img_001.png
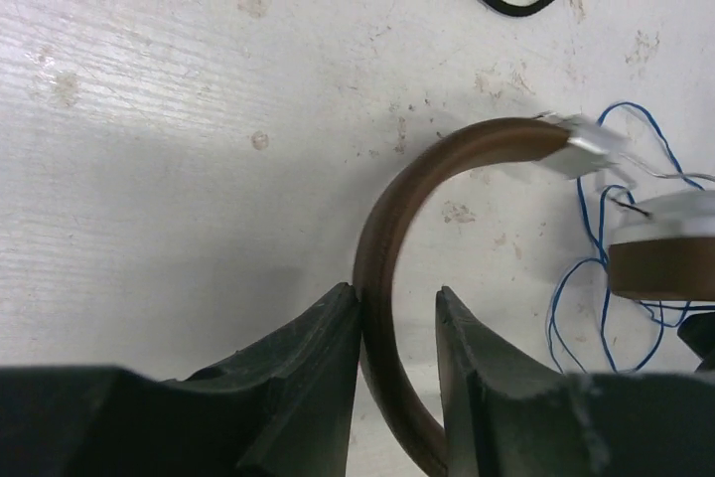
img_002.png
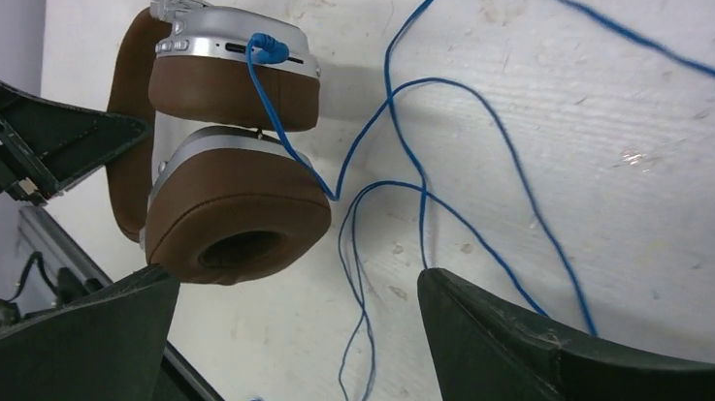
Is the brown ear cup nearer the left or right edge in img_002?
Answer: left
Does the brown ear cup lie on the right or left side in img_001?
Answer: right
